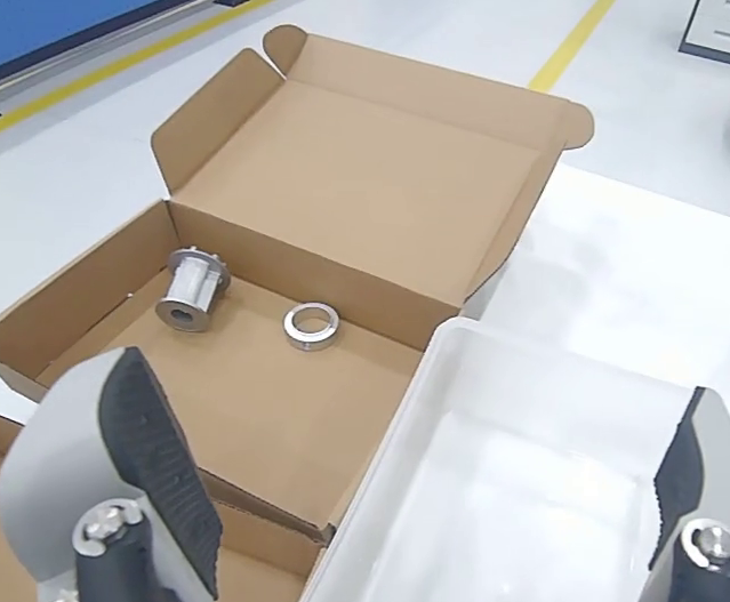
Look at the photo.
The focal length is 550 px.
The z-distance from the camera to the point at (9, 434) is 15.3 in.
The straight-line distance between the point at (9, 434) and the point at (121, 410) is 14.4 in.
Between the point at (402, 415) and the point at (121, 410), the one lying at greater depth is the point at (402, 415).
The distance of the point at (512, 26) from the point at (402, 415) is about 91.2 in.
